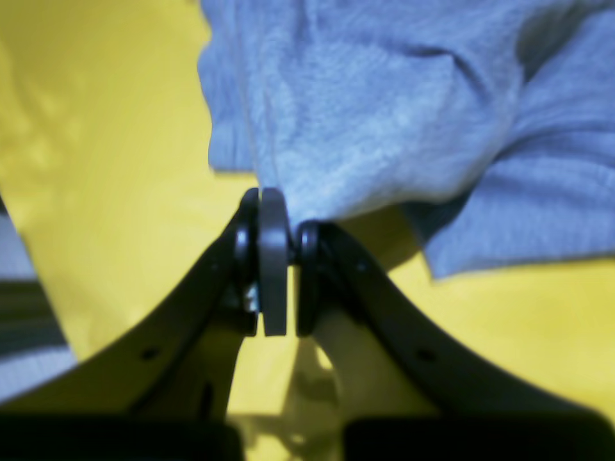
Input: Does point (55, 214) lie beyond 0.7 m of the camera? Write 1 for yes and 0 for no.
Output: 0
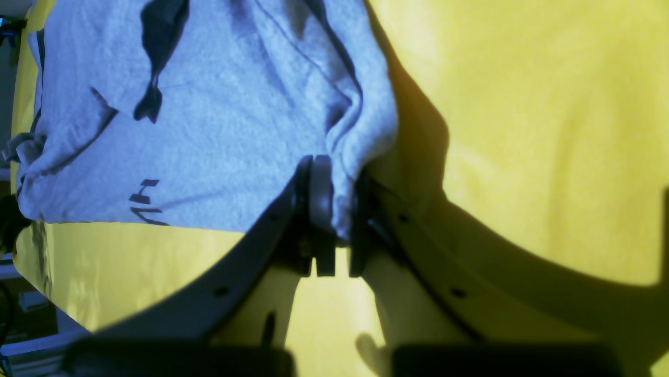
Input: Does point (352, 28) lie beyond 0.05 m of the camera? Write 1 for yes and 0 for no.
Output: 1
